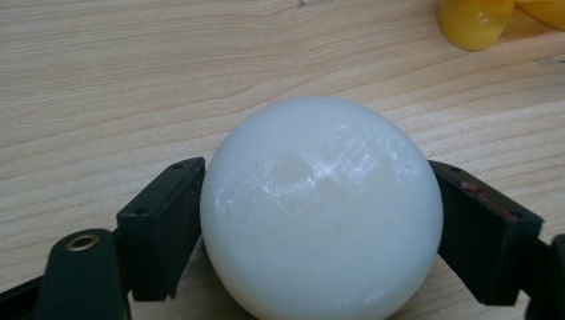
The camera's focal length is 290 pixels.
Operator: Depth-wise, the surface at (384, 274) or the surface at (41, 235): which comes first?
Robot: the surface at (384, 274)
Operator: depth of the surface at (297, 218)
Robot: about 2.7 in
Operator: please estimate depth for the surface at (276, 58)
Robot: about 5.7 in
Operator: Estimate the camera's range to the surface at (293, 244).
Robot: about 2.6 in
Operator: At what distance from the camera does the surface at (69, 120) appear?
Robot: about 5.0 in
